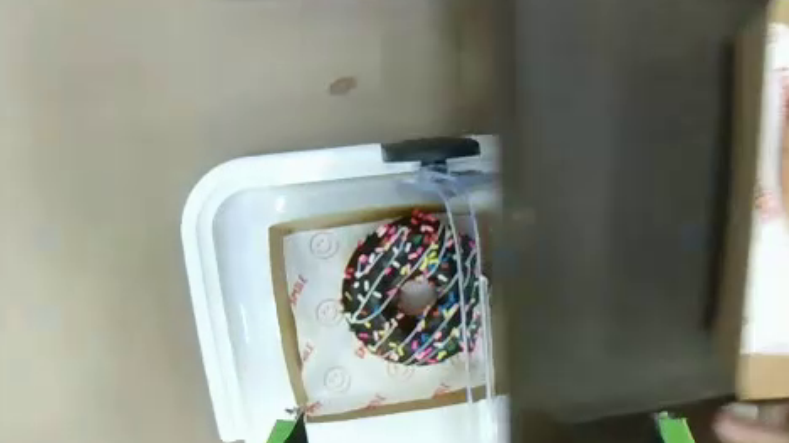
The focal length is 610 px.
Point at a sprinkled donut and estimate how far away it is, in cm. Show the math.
Location: (407, 251)
Edges: (410, 216), (410, 364)
Span in the image = 364 - 216 = 148 px
Actual span ≈ 9.1 cm
Depth = focal length * actual span / span in the image = 610 * 9.1 / 148 = 37.5 cm
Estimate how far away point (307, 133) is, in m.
0.373
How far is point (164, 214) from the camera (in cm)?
36.2
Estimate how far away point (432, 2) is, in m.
0.373
